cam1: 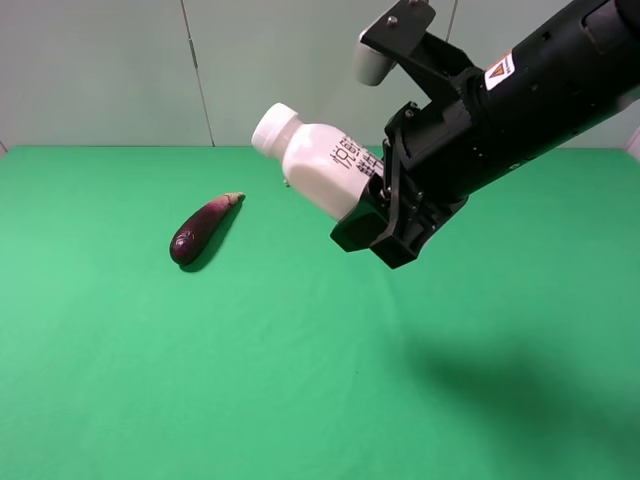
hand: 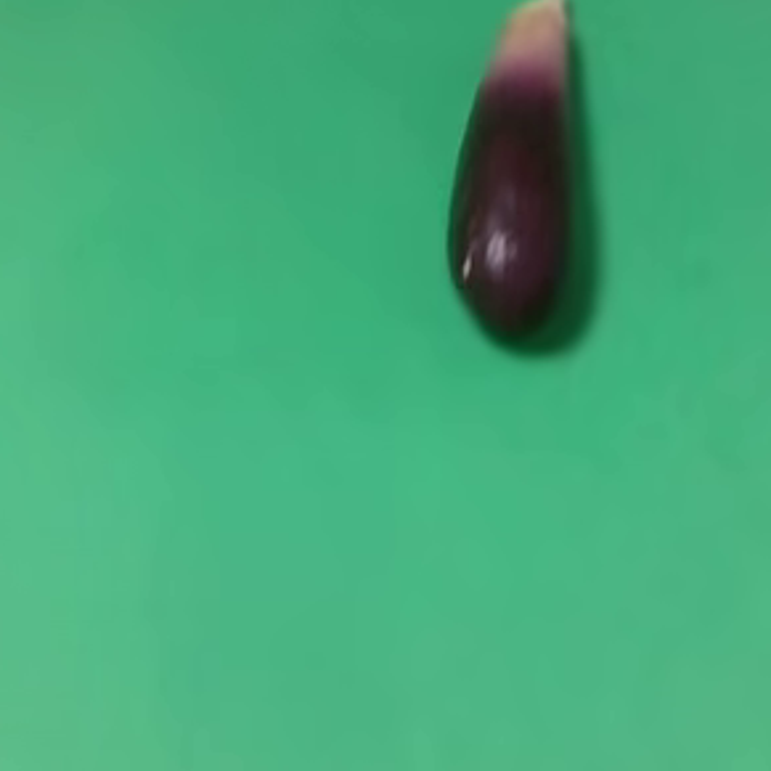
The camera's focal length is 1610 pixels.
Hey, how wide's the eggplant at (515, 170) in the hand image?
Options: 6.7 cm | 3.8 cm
3.8 cm

